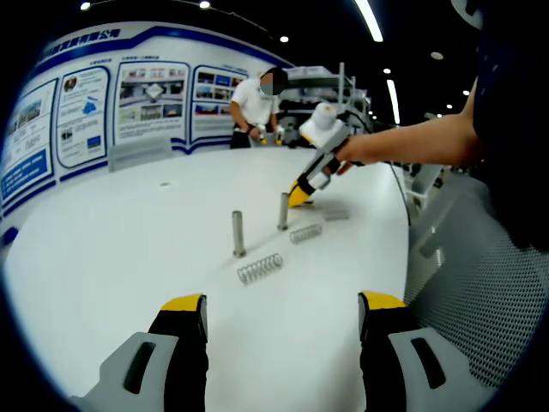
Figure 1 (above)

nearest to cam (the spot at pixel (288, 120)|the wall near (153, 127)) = The wall near (153, 127)
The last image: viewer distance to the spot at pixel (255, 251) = 232 millimetres
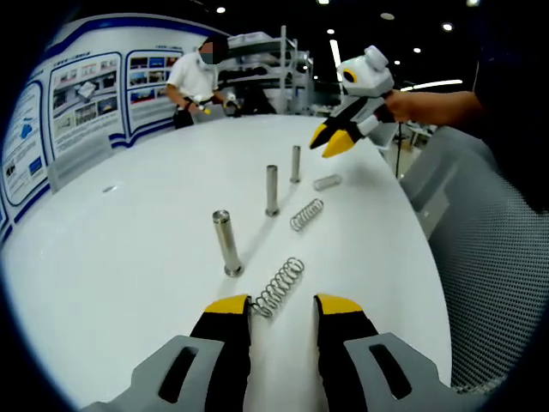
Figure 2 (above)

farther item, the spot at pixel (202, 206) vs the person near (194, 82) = The person near (194, 82)
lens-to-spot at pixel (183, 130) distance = 898 millimetres
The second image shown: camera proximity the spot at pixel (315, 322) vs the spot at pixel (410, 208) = The spot at pixel (315, 322)
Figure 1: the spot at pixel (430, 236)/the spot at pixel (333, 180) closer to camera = The spot at pixel (430, 236)
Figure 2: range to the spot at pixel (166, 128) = 1903 millimetres
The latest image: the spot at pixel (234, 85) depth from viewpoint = 2007 millimetres
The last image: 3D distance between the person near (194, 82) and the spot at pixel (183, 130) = 584 millimetres
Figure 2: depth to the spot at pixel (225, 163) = 367 millimetres
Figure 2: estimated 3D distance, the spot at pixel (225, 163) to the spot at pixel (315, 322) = 344 millimetres
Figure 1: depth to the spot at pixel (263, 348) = 115 millimetres
